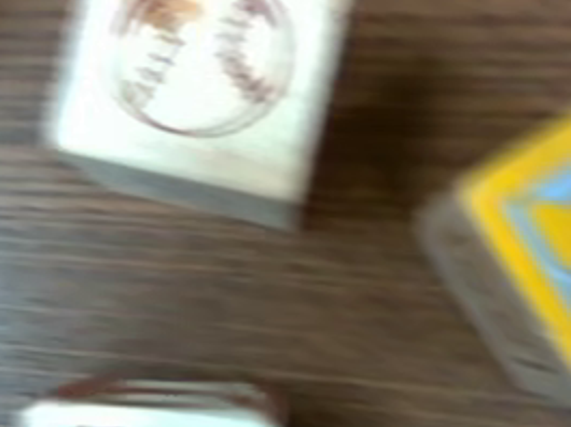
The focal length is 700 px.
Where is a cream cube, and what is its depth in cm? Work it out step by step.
Pixel: (207, 35)
Opposite edges: (72, 40), (328, 99)
Span in pixels = sqrt((328 - 72)^2 + (99 - 40)^2) = 263 px
Real span: about 3.2 cm
Depth = focal length * real span / span in pixels = 700 * 3.2 / 263 = 8.5 cm
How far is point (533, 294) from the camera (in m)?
0.074
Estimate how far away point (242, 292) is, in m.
0.110
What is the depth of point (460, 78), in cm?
10.7
